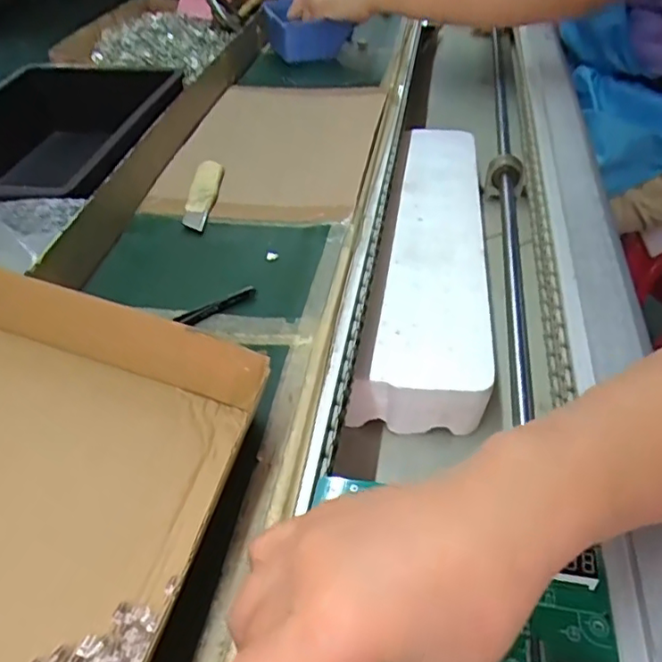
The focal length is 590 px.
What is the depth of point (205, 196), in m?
0.518
